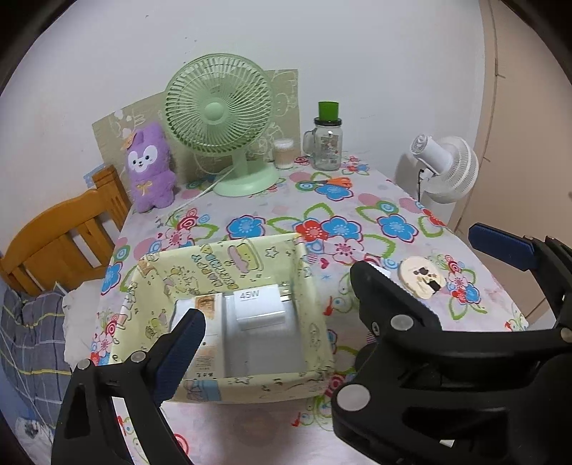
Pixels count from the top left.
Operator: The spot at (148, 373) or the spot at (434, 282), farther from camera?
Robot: the spot at (434, 282)
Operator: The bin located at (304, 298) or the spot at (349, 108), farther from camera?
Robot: the spot at (349, 108)
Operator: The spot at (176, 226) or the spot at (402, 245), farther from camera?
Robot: the spot at (176, 226)
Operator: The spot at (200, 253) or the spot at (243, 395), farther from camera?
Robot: the spot at (200, 253)
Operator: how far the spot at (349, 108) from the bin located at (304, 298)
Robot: 662 millimeters
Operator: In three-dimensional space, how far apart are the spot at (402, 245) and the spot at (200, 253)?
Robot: 321 millimeters
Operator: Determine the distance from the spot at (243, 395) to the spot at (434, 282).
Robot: 299 millimeters
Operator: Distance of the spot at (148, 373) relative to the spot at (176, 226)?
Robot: 428 millimeters
